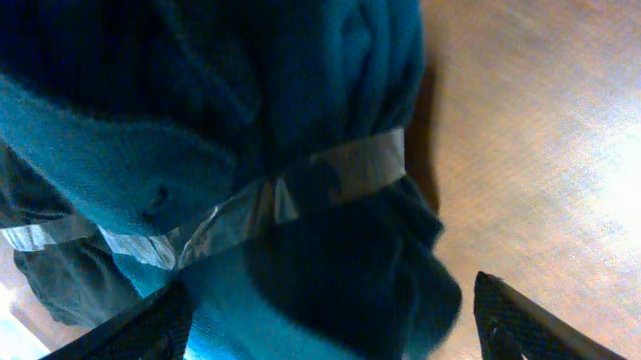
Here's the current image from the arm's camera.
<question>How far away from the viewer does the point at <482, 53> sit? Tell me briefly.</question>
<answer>0.093 meters or so.</answer>
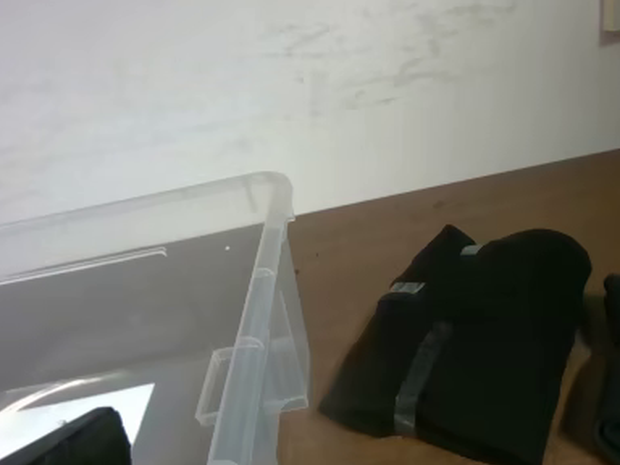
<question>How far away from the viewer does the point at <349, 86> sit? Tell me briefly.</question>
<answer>0.577 meters or so.</answer>
